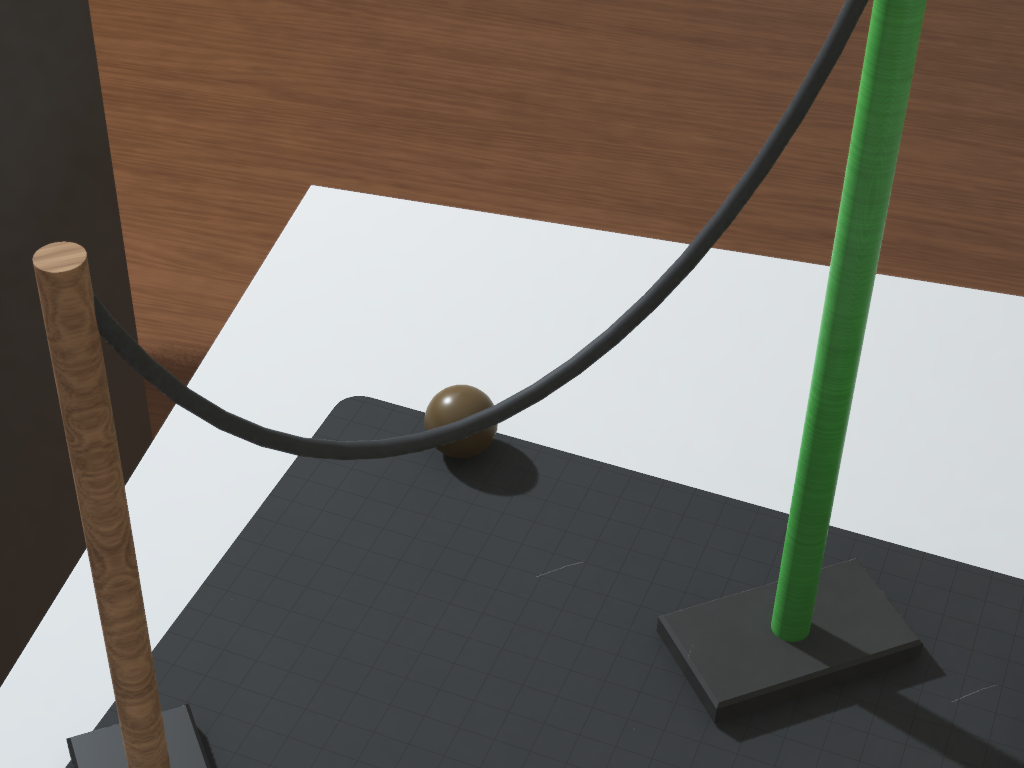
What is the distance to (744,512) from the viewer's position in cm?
100.2

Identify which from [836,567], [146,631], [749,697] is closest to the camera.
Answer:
[146,631]

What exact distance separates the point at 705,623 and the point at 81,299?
16.51 inches

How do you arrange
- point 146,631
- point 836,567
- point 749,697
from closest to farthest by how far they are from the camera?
point 146,631
point 749,697
point 836,567

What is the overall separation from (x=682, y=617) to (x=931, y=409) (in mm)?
253

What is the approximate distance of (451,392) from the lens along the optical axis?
39.88 inches

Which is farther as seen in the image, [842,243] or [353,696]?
[353,696]

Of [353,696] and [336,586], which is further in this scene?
[336,586]

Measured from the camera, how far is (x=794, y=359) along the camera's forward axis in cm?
111.2

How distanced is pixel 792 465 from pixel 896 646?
15.9cm

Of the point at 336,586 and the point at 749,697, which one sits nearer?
the point at 749,697

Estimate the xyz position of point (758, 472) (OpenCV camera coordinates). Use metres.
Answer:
(0.144, 0.052, 1.030)

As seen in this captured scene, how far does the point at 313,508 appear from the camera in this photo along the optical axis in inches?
39.27

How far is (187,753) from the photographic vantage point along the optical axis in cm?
84.4

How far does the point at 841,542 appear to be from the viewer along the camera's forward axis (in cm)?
98.5

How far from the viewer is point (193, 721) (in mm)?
861

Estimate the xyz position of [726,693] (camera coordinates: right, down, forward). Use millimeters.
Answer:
(107, 154, 879)

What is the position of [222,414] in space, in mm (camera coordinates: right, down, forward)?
(-111, 12, 680)

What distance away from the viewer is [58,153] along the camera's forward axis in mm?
1214

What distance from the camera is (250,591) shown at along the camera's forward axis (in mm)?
947

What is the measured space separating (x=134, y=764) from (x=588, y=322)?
1.538ft

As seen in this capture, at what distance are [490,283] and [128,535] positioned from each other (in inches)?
20.05

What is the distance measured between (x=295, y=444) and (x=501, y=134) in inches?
73.09
